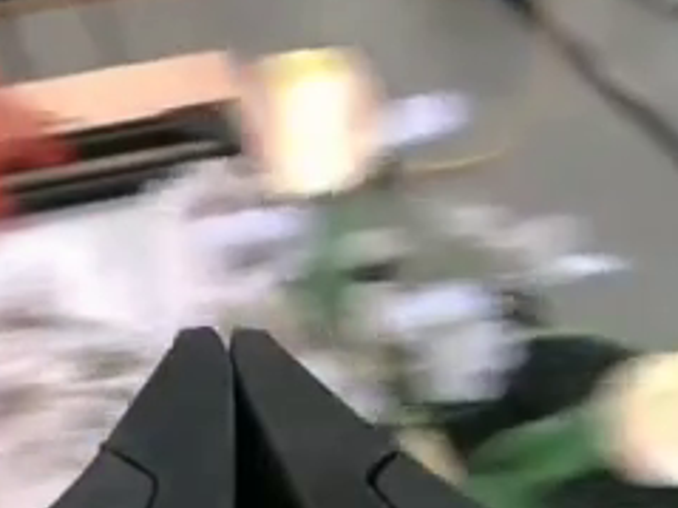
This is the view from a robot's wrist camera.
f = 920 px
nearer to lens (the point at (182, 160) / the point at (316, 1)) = The point at (182, 160)
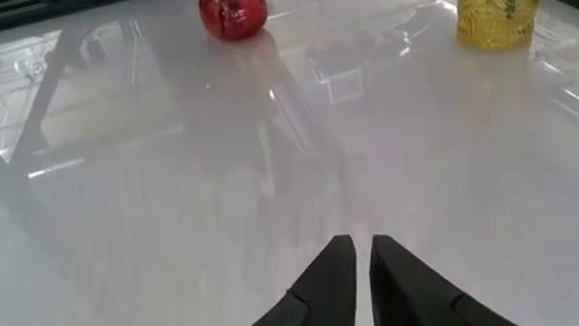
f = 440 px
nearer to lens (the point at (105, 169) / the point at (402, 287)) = The point at (402, 287)
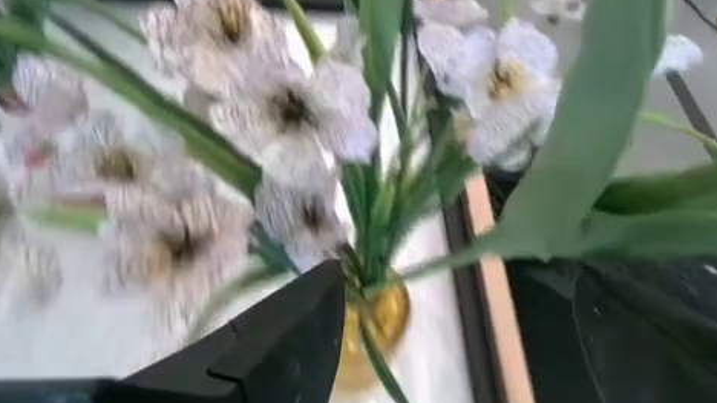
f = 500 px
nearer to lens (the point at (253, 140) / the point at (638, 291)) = The point at (638, 291)
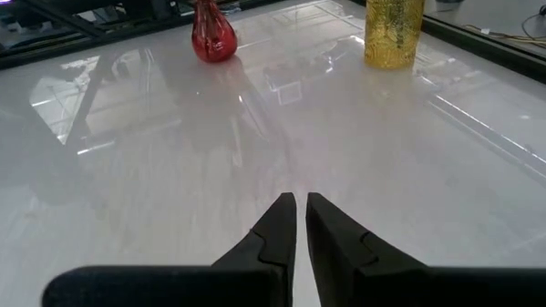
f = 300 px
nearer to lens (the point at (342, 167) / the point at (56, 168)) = The point at (342, 167)
